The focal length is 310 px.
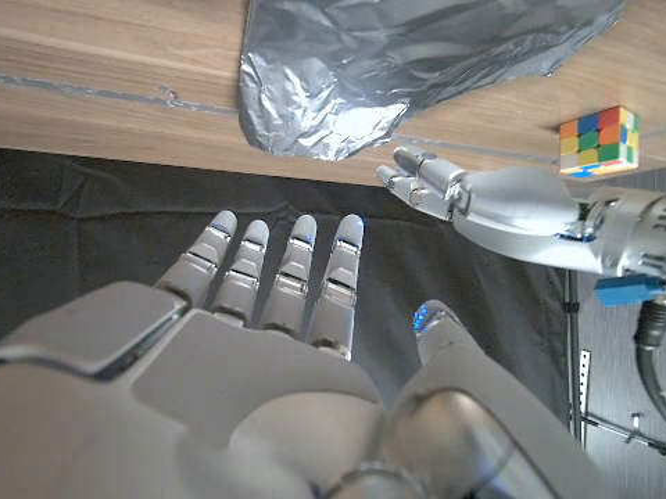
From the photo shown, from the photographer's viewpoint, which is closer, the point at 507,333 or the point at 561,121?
the point at 561,121

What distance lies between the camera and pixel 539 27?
25.1cm

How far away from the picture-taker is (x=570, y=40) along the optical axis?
0.265m

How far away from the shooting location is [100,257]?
517 millimetres

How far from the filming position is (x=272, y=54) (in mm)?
262

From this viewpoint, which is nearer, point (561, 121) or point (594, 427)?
point (561, 121)

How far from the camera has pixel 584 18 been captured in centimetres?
24.4

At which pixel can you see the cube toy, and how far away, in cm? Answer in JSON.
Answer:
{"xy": [597, 142], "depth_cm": 39.8}

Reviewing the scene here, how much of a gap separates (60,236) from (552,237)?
2.258 ft

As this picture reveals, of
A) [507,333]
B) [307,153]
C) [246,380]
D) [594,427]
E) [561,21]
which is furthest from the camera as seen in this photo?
[594,427]

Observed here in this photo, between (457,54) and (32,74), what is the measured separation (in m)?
0.395

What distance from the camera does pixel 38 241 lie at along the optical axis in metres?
0.489

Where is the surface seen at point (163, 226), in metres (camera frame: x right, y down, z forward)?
(-0.323, -0.040, 0.553)

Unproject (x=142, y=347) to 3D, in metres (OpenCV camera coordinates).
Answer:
(-0.040, 0.019, 0.061)

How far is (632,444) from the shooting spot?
1591mm

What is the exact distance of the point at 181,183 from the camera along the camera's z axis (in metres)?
0.573

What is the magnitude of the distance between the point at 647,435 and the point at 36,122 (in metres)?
2.372

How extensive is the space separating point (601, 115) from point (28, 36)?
57.6cm
